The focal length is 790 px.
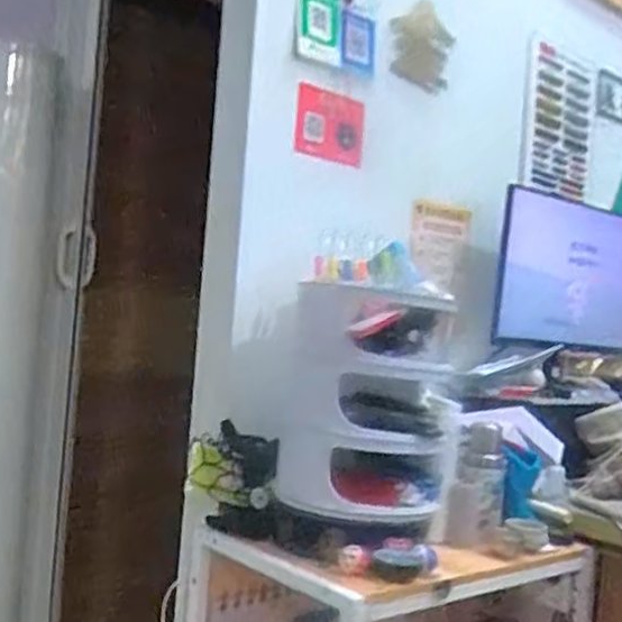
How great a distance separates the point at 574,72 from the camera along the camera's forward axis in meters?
1.741

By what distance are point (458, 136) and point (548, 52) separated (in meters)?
0.320

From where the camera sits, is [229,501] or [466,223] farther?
[466,223]

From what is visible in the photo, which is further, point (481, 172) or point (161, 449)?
point (161, 449)

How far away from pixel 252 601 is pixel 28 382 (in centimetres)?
91.2

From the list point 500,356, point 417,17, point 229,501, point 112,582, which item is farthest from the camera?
point 112,582

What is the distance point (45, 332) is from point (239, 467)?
0.853 meters

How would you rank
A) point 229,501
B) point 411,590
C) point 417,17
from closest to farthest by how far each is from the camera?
point 411,590 < point 229,501 < point 417,17

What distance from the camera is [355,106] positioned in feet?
4.534

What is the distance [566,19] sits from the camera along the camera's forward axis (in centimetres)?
169.6

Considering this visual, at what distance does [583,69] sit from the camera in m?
1.763

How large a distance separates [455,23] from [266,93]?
0.460 metres

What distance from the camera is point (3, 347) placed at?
6.341 ft

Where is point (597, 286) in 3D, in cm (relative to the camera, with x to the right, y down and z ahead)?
(60.8, -5.1, 166.4)

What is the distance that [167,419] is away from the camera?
2304mm

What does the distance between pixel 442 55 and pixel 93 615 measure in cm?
168.1

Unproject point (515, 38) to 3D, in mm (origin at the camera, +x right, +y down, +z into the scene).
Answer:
(418, -556, 1597)

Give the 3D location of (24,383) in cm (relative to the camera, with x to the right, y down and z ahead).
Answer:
(-70.2, 17.7, 193.6)

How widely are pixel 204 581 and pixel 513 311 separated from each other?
779 millimetres

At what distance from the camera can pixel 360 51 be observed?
1.373 m

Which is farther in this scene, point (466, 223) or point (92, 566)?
point (92, 566)

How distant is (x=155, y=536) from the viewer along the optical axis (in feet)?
7.240

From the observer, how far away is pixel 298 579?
102.5 cm
